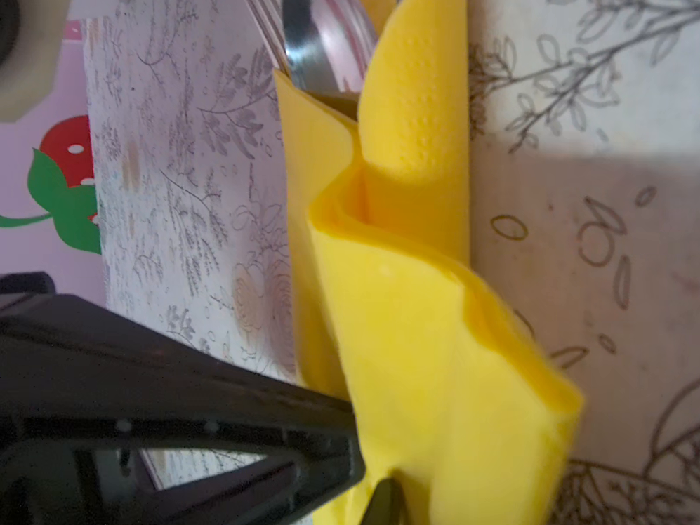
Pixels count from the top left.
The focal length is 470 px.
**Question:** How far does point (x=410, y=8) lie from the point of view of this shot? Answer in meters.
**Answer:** 0.075 m or so.

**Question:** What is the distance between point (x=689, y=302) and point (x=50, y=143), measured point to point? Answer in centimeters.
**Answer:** It comes to 69.4 cm.

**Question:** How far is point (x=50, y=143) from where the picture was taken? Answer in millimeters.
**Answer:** That's 615 mm.

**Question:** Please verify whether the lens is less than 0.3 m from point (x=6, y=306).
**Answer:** Yes.

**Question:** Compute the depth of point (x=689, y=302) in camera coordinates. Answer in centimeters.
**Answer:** Maybe 5.5 cm.

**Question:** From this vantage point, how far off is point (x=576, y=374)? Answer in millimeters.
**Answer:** I'd estimate 71 mm.

